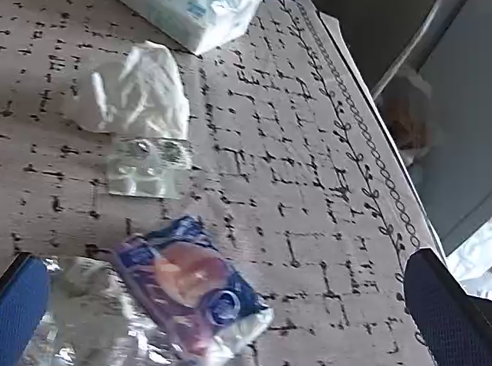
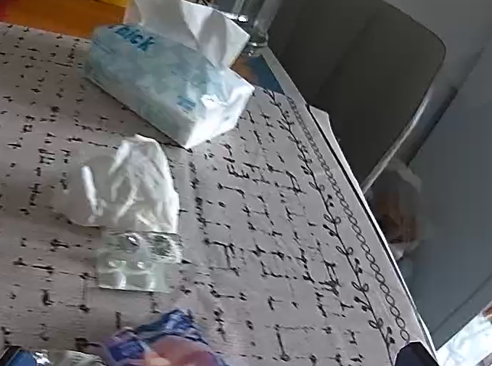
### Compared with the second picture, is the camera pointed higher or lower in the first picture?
lower

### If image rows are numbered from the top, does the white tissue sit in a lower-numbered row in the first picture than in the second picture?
yes

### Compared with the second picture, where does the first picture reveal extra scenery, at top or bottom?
bottom

